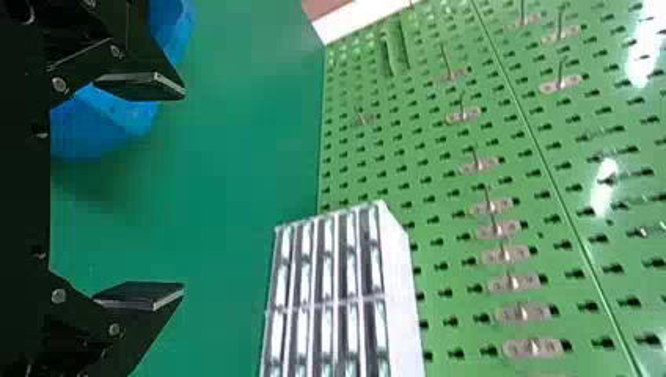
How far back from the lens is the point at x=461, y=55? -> approximately 88.4 centimetres
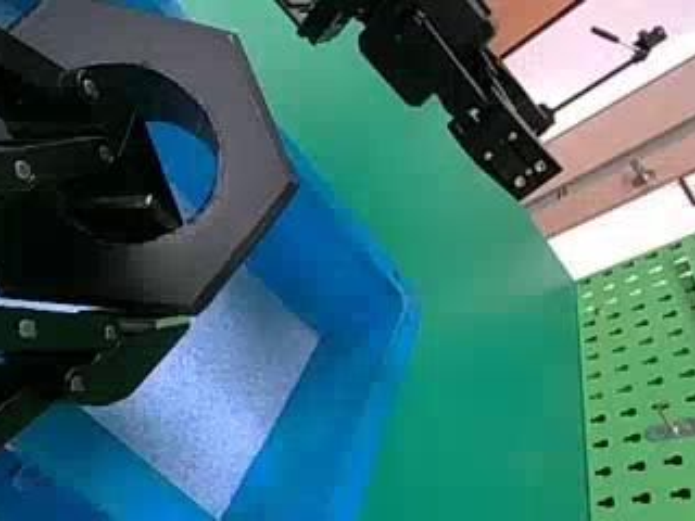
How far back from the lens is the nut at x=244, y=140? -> approximately 14.7 centimetres
